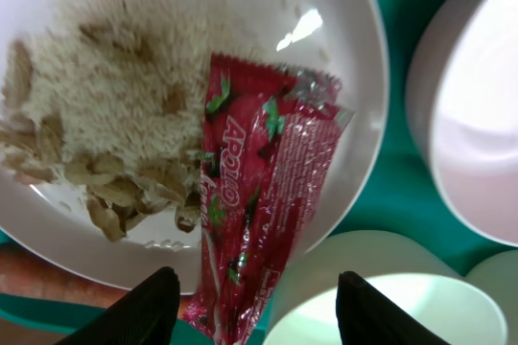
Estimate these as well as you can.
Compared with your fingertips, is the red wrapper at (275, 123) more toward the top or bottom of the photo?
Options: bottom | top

top

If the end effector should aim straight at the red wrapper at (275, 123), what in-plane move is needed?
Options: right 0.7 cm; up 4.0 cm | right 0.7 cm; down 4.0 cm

right 0.7 cm; up 4.0 cm

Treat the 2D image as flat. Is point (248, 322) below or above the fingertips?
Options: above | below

below

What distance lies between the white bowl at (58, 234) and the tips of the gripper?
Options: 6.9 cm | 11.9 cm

11.9 cm

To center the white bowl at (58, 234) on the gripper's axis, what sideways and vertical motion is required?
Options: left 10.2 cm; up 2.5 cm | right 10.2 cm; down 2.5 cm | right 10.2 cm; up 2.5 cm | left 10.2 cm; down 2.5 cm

left 10.2 cm; down 2.5 cm

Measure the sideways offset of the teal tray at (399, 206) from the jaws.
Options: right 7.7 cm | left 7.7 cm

right 7.7 cm

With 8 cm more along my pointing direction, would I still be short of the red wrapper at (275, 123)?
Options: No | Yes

No

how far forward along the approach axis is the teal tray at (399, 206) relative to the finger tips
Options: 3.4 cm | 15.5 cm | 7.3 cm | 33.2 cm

7.3 cm

